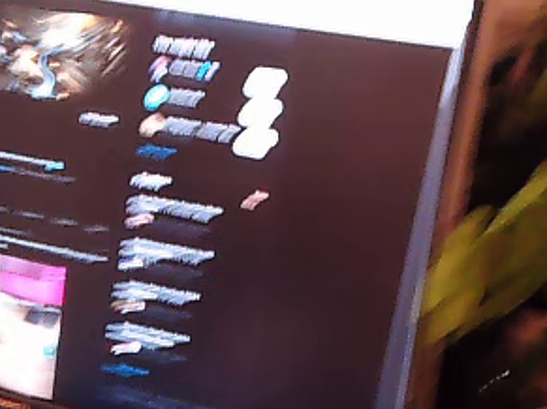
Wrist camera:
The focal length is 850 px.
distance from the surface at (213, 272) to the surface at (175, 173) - 6.9 cm
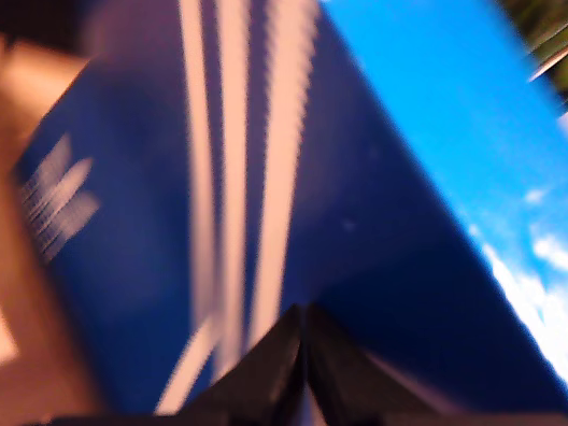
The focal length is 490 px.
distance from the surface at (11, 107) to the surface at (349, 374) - 42.3 cm
